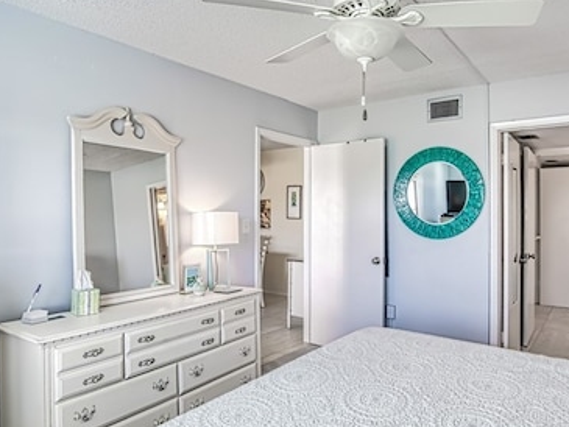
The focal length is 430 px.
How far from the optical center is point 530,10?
1.40 metres

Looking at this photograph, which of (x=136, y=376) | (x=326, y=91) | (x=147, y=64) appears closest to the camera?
(x=136, y=376)

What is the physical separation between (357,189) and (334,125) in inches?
29.8

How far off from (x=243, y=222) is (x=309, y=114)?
1.40 m

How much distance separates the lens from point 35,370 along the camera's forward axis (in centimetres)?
205

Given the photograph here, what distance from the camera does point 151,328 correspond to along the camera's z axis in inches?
94.2

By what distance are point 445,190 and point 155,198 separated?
234 centimetres

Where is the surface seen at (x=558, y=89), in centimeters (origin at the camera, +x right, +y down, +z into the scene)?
(210, -95, 306)

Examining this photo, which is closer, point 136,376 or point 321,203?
point 136,376

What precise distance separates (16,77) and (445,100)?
304 cm

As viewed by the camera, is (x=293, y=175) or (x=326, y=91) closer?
(x=326, y=91)

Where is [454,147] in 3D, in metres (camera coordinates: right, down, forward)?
(1.48, -0.57, 3.56)

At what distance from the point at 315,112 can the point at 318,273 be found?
164 cm

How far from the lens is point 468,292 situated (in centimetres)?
346

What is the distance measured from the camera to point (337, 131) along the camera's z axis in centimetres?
431

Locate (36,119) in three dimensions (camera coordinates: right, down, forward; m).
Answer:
(-1.29, -0.50, 2.43)

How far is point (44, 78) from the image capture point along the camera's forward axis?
2.47 metres

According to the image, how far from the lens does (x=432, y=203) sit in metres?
3.68

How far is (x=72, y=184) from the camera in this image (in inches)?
100

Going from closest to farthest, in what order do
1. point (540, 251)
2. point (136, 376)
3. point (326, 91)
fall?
1. point (136, 376)
2. point (326, 91)
3. point (540, 251)

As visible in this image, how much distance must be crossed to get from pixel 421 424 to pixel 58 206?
2.16 m

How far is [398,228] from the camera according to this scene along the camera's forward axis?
3.88 metres
